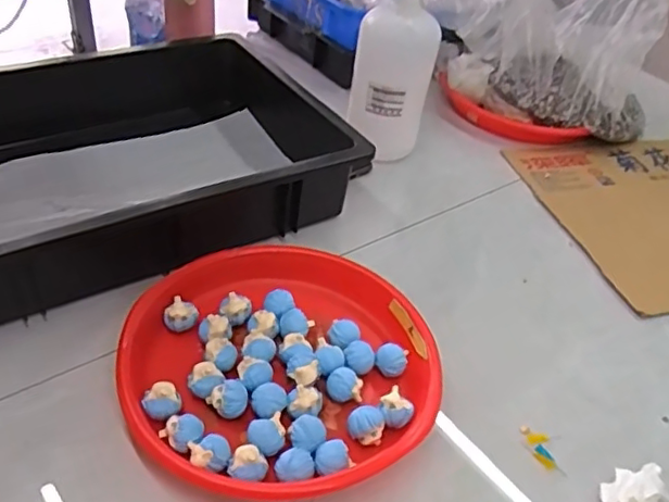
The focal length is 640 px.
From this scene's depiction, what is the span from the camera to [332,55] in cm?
91.5

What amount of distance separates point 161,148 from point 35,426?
383 millimetres

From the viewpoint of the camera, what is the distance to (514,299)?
0.640m

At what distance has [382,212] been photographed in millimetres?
730

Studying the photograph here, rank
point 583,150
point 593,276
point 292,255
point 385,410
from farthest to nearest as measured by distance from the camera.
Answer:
1. point 583,150
2. point 593,276
3. point 292,255
4. point 385,410

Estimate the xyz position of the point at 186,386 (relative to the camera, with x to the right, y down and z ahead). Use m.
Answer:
(-0.115, 0.105, 0.489)

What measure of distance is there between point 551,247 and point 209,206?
0.374m

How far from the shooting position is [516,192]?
78.2cm

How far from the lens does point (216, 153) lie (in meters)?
0.760

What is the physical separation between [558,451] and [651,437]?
0.087m

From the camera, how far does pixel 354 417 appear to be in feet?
1.577

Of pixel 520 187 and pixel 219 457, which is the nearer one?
pixel 219 457

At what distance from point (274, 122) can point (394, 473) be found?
53.0cm

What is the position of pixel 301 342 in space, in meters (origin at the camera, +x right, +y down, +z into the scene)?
(-0.028, 0.076, 0.527)

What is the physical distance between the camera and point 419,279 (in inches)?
25.37

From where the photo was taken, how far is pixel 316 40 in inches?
35.87

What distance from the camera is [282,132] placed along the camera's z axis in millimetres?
866

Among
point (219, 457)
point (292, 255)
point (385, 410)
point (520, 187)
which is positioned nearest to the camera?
point (219, 457)

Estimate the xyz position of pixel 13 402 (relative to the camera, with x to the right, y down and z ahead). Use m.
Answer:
(-0.247, 0.117, 0.480)

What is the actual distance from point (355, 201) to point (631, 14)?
0.522m

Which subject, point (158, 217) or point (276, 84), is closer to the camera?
point (158, 217)

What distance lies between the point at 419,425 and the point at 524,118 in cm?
55.3

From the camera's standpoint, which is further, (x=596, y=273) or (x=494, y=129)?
(x=494, y=129)
